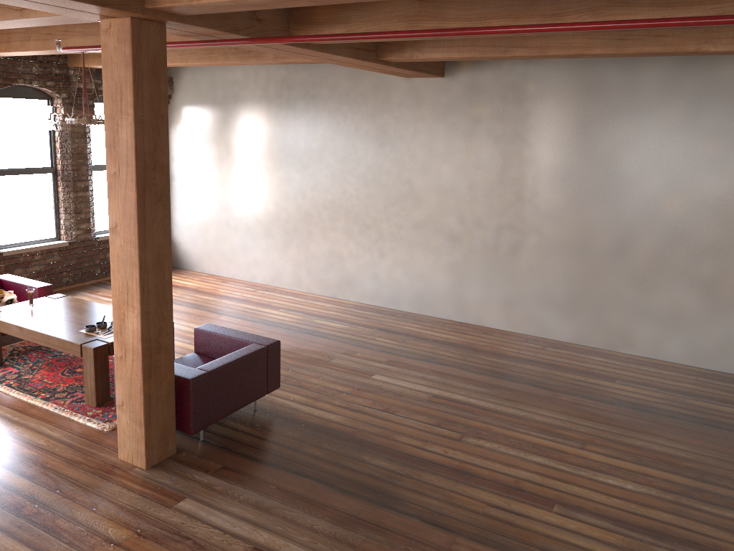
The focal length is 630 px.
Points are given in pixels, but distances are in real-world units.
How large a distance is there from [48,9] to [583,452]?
16.0 ft

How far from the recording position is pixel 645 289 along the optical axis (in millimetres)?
7080

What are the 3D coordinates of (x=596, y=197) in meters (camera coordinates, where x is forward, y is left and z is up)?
(7.20, -2.60, 0.55)

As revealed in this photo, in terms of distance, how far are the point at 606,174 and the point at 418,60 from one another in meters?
2.52

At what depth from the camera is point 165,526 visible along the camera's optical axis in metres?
3.91

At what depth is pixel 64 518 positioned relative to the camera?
13.0 feet

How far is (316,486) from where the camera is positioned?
14.4ft

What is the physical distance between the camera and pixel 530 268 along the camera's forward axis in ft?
25.3

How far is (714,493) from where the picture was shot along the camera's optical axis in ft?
14.7

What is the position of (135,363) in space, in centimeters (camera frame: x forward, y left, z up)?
(441, 160, -81)

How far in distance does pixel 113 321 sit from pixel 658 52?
4690mm

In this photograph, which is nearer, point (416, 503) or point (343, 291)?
point (416, 503)

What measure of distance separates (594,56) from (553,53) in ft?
1.18

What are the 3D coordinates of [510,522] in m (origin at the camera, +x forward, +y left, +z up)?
(4.07, -0.92, -1.77)

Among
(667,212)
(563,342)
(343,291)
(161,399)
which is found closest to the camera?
(161,399)

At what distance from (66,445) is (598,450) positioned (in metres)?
4.13

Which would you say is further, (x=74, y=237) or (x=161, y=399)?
(x=74, y=237)

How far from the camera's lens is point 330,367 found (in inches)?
258

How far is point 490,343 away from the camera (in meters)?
7.47

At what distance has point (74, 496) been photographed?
4.19 m

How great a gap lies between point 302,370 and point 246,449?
1637 mm

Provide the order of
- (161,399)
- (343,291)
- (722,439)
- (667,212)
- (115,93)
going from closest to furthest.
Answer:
(115,93), (161,399), (722,439), (667,212), (343,291)

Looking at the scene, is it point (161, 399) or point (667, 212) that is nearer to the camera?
point (161, 399)
